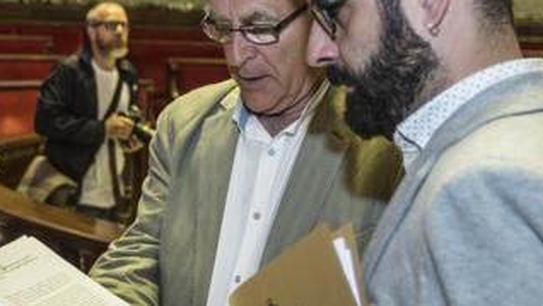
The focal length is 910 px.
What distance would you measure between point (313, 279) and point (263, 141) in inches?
30.0

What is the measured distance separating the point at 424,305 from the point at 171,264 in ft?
3.12

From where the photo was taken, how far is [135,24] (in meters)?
11.8

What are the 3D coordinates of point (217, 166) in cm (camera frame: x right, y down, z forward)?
(-11, 3, 186)

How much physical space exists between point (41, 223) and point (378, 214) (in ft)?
3.55

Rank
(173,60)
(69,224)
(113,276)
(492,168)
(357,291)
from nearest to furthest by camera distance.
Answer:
(492,168)
(357,291)
(113,276)
(69,224)
(173,60)

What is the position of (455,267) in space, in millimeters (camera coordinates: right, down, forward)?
(185, 115, 931)

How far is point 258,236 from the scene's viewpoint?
5.83ft

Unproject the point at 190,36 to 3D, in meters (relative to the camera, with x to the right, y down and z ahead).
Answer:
(-1.02, -1.47, 11.49)

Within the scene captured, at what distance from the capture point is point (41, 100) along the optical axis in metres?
4.53

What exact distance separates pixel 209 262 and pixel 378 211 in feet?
1.14

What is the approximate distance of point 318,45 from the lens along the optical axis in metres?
1.28

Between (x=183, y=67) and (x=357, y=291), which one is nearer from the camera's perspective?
(x=357, y=291)

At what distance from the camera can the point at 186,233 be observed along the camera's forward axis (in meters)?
1.84

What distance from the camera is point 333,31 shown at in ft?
4.02

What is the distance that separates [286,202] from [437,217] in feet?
2.69

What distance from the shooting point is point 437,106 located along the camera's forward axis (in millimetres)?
1118

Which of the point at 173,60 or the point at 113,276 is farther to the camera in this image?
the point at 173,60

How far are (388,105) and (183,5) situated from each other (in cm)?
1099

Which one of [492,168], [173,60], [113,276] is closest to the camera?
[492,168]

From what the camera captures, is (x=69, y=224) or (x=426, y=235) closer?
(x=426, y=235)

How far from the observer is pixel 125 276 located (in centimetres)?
184

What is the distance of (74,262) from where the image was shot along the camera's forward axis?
2.48m
